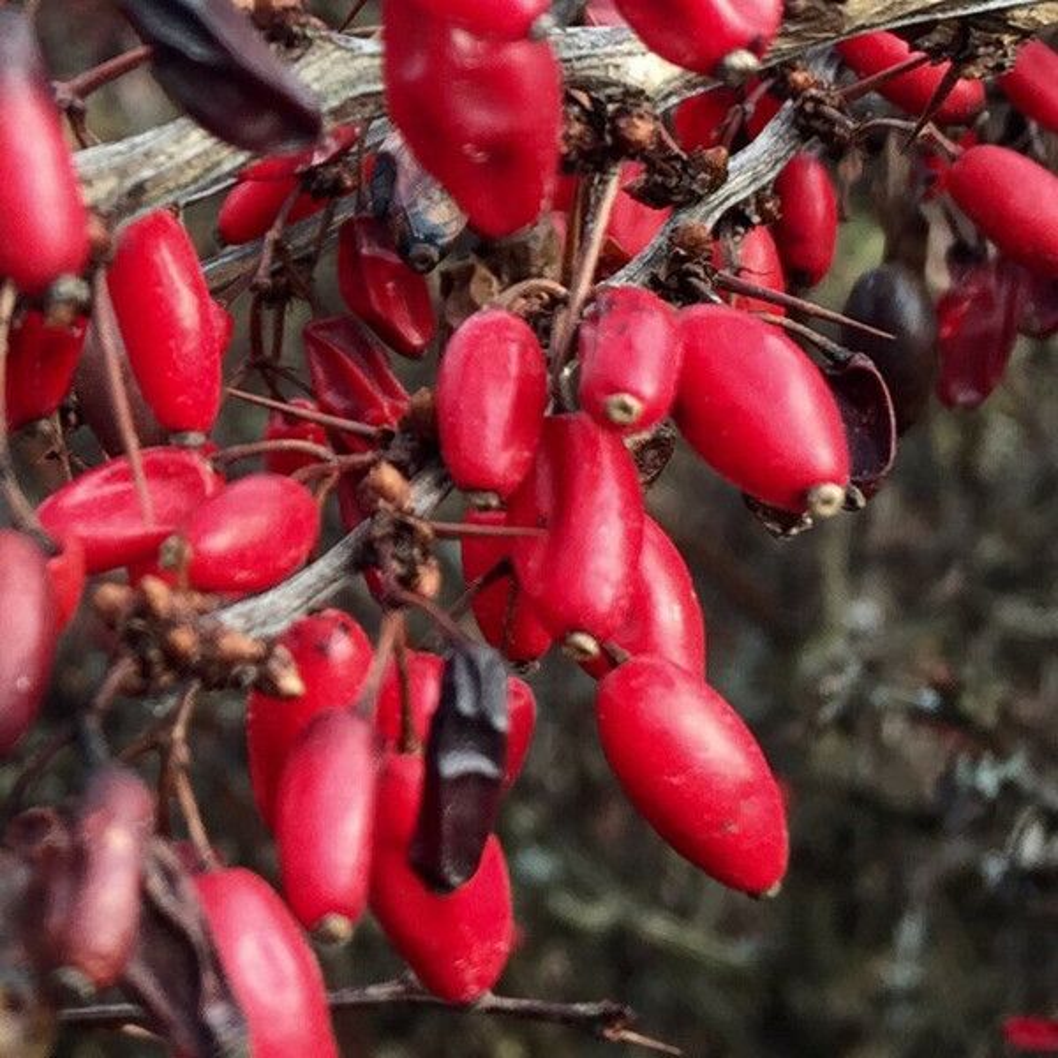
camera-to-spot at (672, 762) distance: 13.3 cm
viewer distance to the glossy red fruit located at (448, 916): 13.3 cm
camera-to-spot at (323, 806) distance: 12.2 cm
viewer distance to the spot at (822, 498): 13.7 cm
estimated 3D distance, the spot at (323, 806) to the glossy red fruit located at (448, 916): 1.3 cm
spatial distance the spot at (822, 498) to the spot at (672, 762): 1.3 cm
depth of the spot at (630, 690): 13.5 cm
